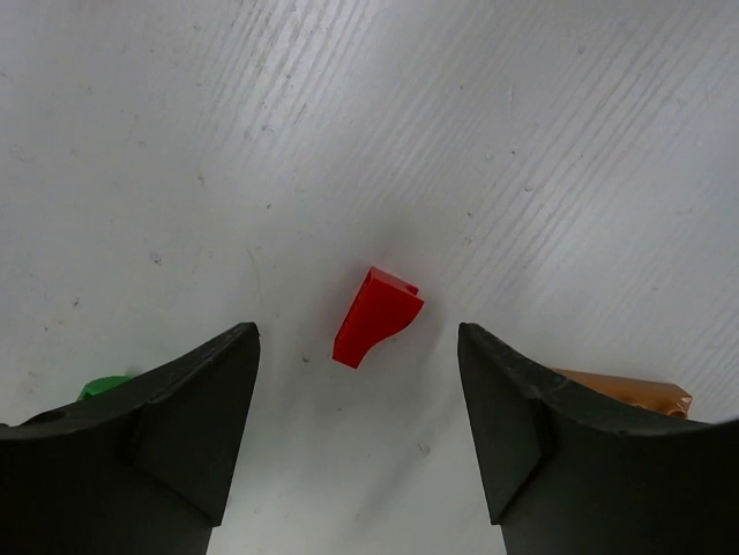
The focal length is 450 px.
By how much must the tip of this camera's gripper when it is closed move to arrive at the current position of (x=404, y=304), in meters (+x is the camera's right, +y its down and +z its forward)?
(0.016, -0.010, -0.003)

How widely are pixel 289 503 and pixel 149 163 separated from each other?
0.141 metres

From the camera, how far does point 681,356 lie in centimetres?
17.1

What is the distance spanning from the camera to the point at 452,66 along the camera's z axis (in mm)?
142

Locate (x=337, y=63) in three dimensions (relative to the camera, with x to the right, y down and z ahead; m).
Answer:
(-0.011, -0.069, 0.140)

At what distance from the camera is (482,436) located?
0.121 m

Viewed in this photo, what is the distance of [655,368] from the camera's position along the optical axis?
0.172 m

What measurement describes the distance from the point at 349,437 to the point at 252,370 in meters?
0.053

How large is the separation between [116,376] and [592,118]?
183mm

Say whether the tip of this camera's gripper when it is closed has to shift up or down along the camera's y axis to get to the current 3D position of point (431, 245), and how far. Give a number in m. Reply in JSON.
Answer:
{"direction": "up", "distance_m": 0.030}

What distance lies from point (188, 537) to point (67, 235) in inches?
4.38

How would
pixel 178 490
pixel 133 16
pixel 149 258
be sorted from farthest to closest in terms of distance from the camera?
pixel 149 258
pixel 133 16
pixel 178 490

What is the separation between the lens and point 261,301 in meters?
0.161

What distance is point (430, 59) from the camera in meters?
0.141

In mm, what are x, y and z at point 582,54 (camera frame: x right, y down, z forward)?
(66, -72, 142)

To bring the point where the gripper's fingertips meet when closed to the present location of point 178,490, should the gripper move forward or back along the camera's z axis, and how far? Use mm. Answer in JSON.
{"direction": "back", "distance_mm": 56}

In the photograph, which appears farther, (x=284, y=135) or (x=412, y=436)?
(x=412, y=436)

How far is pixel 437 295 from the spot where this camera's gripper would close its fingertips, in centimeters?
3.4

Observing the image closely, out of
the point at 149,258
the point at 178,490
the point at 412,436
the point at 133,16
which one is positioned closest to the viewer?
the point at 178,490

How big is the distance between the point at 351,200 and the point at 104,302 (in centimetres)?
9.5

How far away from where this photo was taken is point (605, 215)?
0.156 metres

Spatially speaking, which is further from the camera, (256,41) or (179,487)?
(256,41)

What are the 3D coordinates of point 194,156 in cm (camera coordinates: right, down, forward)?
(-5.8, -4.2, 14.7)

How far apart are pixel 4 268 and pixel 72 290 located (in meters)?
0.023

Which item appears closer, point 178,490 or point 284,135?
point 178,490

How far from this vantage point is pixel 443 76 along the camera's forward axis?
14.2 centimetres

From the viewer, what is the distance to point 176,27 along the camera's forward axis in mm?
137
